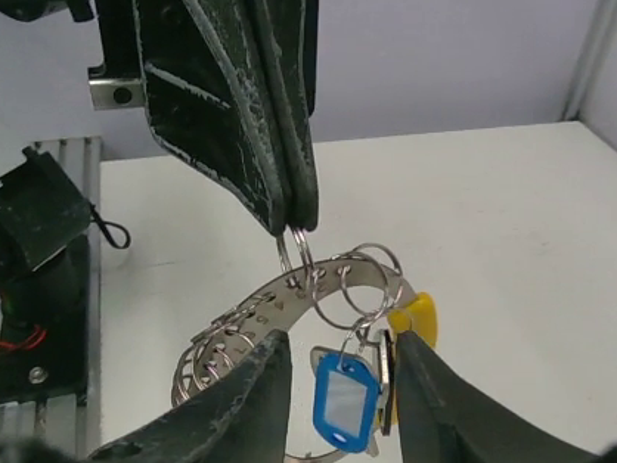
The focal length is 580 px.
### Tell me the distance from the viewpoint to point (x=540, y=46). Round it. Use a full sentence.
The distance between the lens and point (x=540, y=46) is 85 centimetres.

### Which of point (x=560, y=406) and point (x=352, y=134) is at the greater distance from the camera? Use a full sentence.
Between point (x=560, y=406) and point (x=352, y=134), the one lying at greater depth is point (x=352, y=134).

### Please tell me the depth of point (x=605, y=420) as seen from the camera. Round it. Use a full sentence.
Point (x=605, y=420) is at a depth of 45 centimetres.

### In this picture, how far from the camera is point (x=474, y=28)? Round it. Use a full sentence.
As far as I can tell, point (x=474, y=28) is 81 centimetres from the camera.

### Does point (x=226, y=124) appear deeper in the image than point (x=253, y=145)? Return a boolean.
true

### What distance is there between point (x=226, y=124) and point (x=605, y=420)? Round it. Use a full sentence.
Point (x=226, y=124) and point (x=605, y=420) are 43 centimetres apart.

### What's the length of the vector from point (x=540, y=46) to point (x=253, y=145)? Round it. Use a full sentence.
The 3D distance between point (x=540, y=46) and point (x=253, y=145) comes to 83 centimetres.

